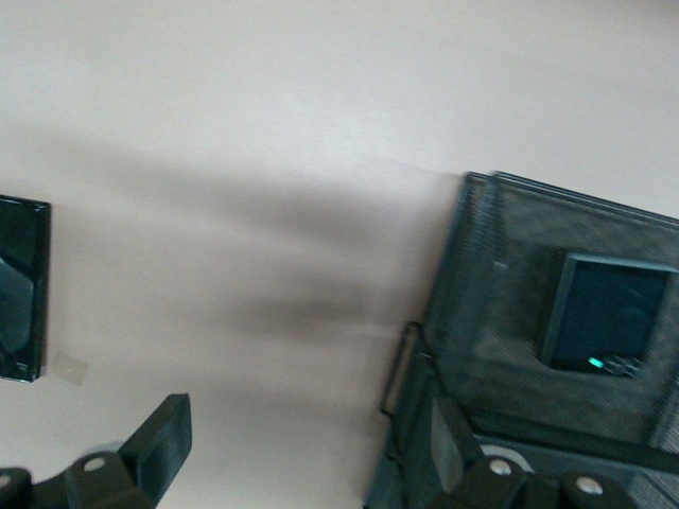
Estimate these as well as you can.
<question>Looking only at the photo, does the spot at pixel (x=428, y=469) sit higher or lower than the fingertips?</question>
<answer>lower</answer>
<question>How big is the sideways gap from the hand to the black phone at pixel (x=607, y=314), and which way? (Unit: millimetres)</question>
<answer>190 to the right</answer>
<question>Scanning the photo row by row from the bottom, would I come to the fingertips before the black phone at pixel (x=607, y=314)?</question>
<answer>yes</answer>
